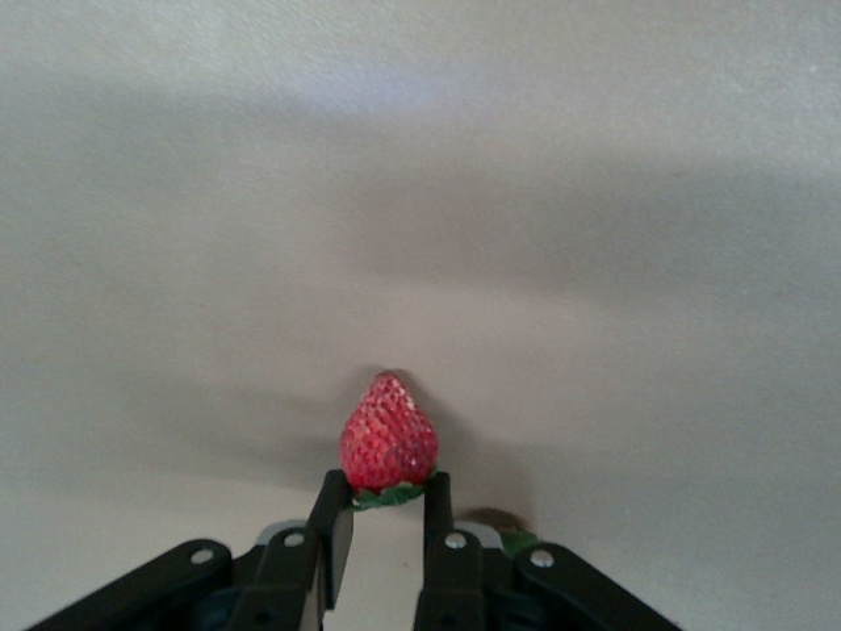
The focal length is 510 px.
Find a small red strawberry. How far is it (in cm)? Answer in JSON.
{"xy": [389, 441], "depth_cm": 14.5}
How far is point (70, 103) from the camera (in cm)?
13.7
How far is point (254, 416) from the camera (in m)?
0.169
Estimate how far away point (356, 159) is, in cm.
13.7
